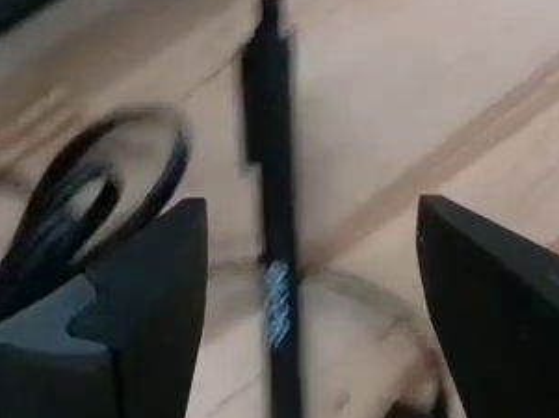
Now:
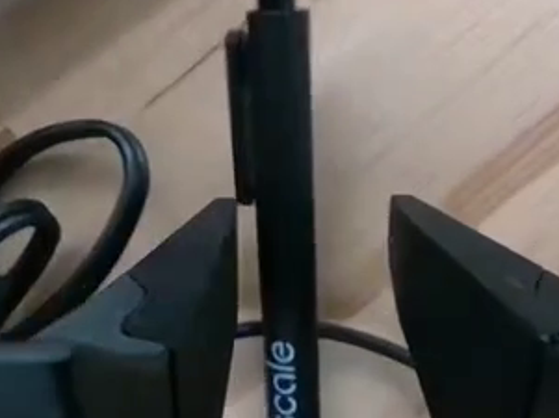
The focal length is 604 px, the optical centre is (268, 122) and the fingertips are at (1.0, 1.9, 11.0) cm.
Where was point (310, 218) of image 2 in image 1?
[291, 189]
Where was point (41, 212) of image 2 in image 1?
[110, 172]
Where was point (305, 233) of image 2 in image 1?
[287, 200]
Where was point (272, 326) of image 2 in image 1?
[267, 263]
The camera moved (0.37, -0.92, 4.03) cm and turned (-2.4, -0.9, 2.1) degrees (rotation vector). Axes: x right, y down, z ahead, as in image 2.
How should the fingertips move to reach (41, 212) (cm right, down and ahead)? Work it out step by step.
Same point in image 1: (110, 172)
Lens distortion: small
Without the rotation = (110, 172) rotated by (2.4, 0.9, -2.1) degrees = (122, 152)
Parallax in x = 122 − 41 = 81 px
Pixels from centre = 122 − 268 = -146 px
Depth = (focal length × move right − pixels from centre × move ahead) / parallax = (604 × 0.37 − (-146) × 4.03) / 81 = (223.48 − (-588.38)) / 81 = 811.86 / 81 = 10.0 cm
Right of the camera = (x − centre x) × depth / focal length = (41 − 268) × 10.0 / 604 = -3.8 cm
Down from the camera = (y − centre y) × depth / focal length = (212 − 122) × 10.0 / 604 = 1.5 cm
Offset = (right, down, depth) − fingertips = (-3.8, 1.5, 10.0) − (1.0, 1.9, 11.0) = (-4.8, -0.4, -1.0) cm
Would closing now pinch that exact spot? maybe
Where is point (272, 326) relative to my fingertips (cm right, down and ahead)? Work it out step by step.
Same point in image 1: (267, 263)
Lens distortion: small
Without the rotation = (267, 263) rotated by (2.4, 0.9, -2.1) degrees = (281, 236)
Parallax in y = 236 − 326 = -90 px
Pixels from centre = 236 − 122 = 114 px
Depth = (focal length × move down − pixels from centre × move ahead) / parallax = (604 × (-0.92) − 114 × 4.03) / (-90) = (-555.68 − 459.42) / (-90) = -1015.1 / (-90) = 11.3 cm
Right of the camera = (x − centre x) × depth / focal length = (272 − 268) × 11.3 / 604 = 0.1 cm
Down from the camera = (y − centre y) × depth / focal length = (326 − 122) × 11.3 / 604 = 3.8 cm
Offset = (right, down, depth) − fingertips = (0.1, 3.8, 11.3) − (1.0, 1.9, 11.0) = (-0.9, 1.9, 0.3) cm
Would closing now pinch that exact spot? no
